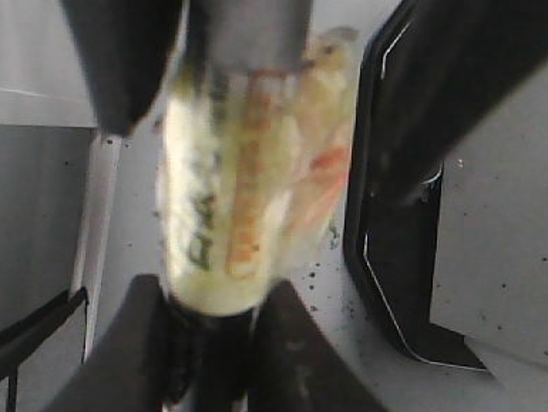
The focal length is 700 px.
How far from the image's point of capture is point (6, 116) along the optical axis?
0.37 meters

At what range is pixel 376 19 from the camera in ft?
3.36

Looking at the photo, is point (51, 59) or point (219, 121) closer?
point (219, 121)

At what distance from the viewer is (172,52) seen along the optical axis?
8.2cm

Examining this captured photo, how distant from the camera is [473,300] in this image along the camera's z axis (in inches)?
29.93

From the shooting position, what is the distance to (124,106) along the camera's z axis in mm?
74

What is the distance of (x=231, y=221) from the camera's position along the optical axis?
3.56 inches

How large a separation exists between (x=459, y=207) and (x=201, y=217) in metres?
0.73

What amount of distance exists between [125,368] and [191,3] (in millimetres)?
44

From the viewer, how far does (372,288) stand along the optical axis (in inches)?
38.00

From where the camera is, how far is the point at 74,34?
0.221 feet

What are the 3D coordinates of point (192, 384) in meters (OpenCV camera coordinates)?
(-0.012, 0.026, 0.106)

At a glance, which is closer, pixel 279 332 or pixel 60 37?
pixel 279 332

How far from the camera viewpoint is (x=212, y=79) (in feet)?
0.26

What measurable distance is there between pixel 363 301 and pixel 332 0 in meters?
0.43

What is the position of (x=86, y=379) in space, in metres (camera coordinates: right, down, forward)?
(-0.022, 0.020, 0.082)

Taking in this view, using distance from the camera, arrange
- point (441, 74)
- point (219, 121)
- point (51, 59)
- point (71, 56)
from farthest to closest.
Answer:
point (71, 56) > point (51, 59) > point (219, 121) > point (441, 74)

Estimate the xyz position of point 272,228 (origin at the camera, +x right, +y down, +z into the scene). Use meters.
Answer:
(0.000, 0.003, 0.095)

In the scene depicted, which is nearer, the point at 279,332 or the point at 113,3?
the point at 113,3

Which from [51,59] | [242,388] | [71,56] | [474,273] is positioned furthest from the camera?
[474,273]

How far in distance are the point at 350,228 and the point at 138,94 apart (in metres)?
0.94

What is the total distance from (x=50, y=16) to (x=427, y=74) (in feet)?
1.39
